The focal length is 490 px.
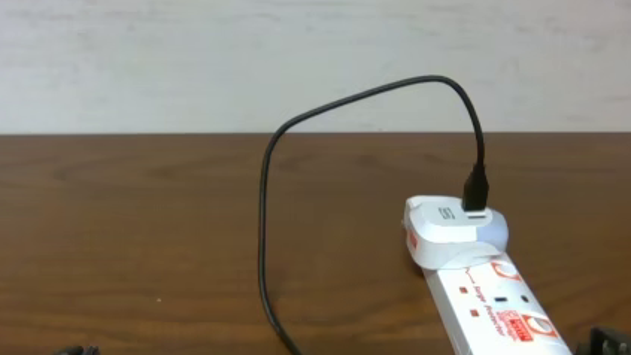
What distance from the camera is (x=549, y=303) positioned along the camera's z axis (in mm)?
347

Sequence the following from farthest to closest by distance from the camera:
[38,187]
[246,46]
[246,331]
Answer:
[246,46] > [38,187] > [246,331]

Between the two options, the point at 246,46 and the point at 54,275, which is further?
the point at 246,46

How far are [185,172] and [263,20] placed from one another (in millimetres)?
192

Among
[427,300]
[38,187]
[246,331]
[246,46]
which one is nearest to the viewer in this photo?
[246,331]

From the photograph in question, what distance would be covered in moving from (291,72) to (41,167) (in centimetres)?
29.5

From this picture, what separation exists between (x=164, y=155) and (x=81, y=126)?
12.9 centimetres

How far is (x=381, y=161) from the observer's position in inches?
21.53

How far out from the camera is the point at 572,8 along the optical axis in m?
0.570

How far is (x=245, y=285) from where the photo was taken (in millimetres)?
361

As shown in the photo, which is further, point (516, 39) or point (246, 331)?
point (516, 39)

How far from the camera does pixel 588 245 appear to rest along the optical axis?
16.28 inches

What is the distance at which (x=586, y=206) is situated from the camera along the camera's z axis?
0.470 metres

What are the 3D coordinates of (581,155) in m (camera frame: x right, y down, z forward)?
(0.320, -0.026, 0.576)

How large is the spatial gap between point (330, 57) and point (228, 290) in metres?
0.326

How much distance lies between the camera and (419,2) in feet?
1.825

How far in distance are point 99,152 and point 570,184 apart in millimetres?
520

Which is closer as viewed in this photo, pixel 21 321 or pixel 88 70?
pixel 21 321

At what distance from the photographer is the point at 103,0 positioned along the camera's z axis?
534 mm

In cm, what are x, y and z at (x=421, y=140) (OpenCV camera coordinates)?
(13.1, -4.5, 60.1)

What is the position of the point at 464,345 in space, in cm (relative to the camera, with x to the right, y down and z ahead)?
(9.1, 10.2, 28.7)

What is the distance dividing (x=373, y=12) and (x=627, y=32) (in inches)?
12.34

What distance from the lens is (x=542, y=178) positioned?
52.3 centimetres
